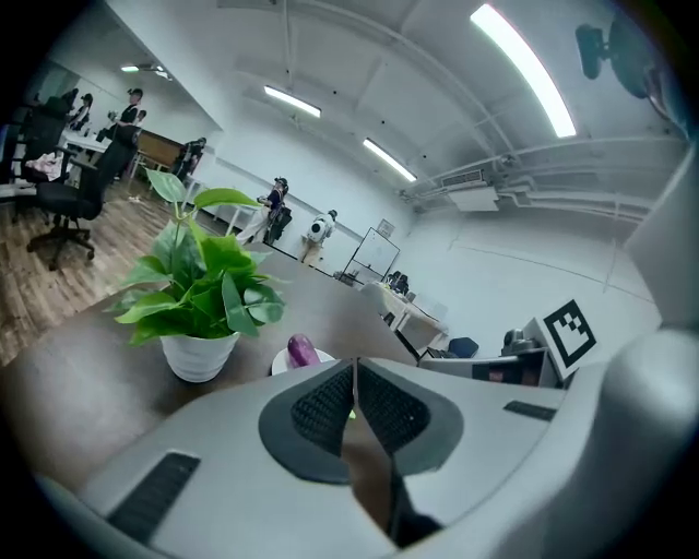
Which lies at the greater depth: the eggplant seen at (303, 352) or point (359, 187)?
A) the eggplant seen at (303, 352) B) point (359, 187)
B) point (359, 187)

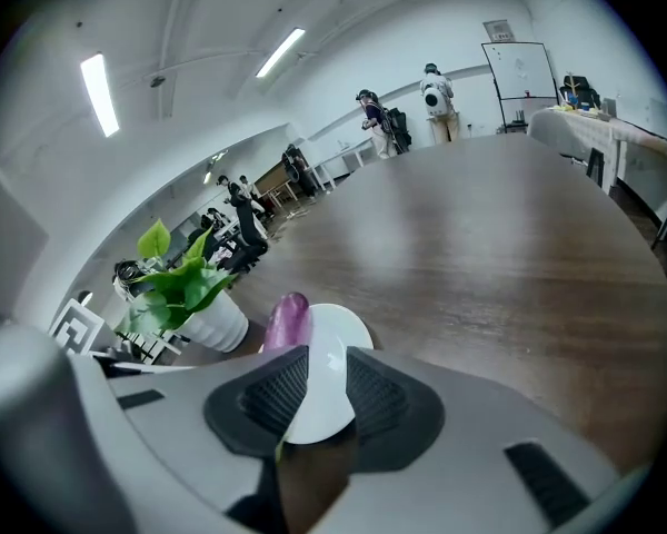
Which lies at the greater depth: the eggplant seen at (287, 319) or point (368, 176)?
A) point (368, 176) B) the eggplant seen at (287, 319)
A) point (368, 176)

